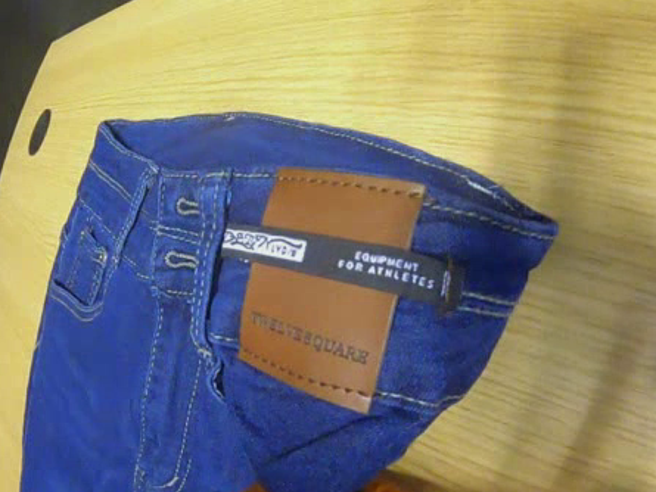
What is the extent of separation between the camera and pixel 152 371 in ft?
0.55

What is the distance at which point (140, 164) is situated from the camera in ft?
0.64

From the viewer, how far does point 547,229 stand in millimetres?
109

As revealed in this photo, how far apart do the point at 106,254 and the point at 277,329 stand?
0.12m

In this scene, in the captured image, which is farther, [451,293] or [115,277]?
[115,277]

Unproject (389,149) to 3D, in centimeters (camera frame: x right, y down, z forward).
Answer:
(1.9, -3.5, 13.6)

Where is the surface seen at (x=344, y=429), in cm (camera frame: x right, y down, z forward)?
(0.5, 5.7, 11.5)

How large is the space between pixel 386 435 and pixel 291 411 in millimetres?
29

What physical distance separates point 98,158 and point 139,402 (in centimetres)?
15.3

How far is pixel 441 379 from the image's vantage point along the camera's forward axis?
0.11 meters

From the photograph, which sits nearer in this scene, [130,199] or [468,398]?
[468,398]

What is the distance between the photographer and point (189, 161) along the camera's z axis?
17.7 cm

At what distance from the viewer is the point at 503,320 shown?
11.3 cm

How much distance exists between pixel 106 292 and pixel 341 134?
0.14m

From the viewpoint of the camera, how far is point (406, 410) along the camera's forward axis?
111 millimetres

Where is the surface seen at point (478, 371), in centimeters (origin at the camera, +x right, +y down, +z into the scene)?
(4.2, 3.8, 11.3)

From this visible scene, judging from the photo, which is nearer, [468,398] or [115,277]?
[468,398]

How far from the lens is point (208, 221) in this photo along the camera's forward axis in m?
0.15

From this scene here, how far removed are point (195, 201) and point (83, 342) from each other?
0.374 feet

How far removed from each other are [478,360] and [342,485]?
0.183 ft

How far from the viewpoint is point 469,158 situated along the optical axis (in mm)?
129
